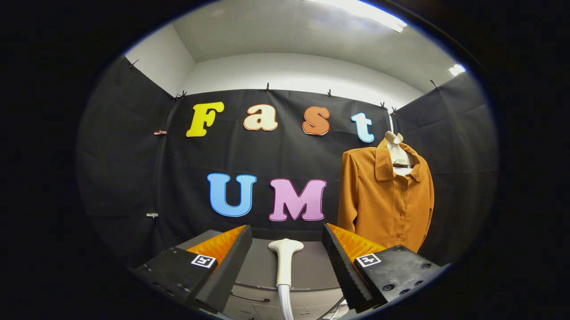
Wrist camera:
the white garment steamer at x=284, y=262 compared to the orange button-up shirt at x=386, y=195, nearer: white garment steamer
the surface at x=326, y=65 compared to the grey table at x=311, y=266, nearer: grey table at x=311, y=266
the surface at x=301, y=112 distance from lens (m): 1.001
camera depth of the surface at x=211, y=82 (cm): 101.8
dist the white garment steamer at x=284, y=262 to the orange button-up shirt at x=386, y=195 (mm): 381
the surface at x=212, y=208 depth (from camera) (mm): 832
